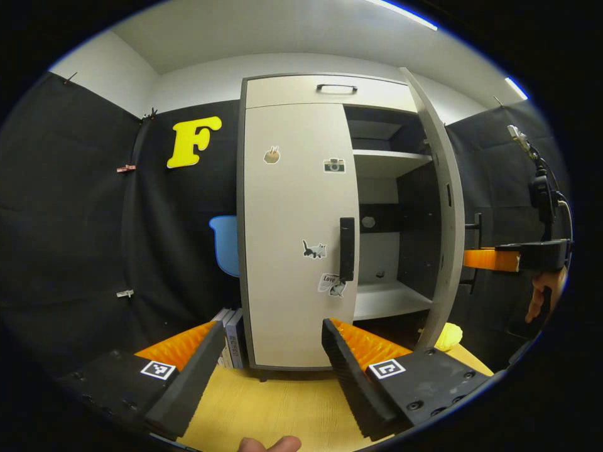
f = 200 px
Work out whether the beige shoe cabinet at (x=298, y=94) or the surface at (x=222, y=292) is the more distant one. Looks like the surface at (x=222, y=292).
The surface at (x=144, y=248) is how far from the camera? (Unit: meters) About 0.747 m from the camera.
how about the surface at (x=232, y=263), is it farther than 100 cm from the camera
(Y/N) N
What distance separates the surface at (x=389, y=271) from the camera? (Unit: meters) Its depth is about 0.725 m.
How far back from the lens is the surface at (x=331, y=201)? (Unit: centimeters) Close to 43.0 cm.
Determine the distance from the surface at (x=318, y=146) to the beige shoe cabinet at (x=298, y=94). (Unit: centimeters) That's roughly 19.6 cm.
